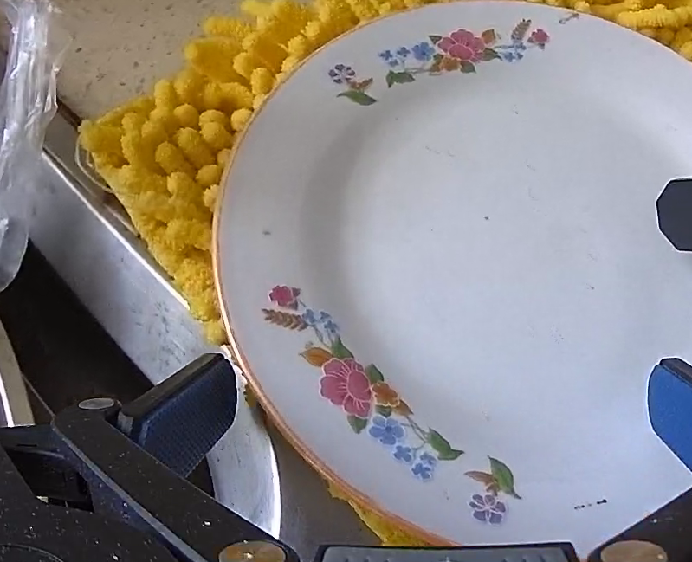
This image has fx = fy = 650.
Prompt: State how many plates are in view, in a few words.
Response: One plate

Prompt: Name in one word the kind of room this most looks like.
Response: Kitchen

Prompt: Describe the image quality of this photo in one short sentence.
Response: The photo is fairly well lit but slightly soft and grainy.

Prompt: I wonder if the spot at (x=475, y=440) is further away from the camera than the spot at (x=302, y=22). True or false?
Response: False

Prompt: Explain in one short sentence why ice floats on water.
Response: Ice floats because water expands as it freezes, making ice less dense than liquid water.

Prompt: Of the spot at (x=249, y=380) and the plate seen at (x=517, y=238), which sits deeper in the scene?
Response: The plate seen at (x=517, y=238)

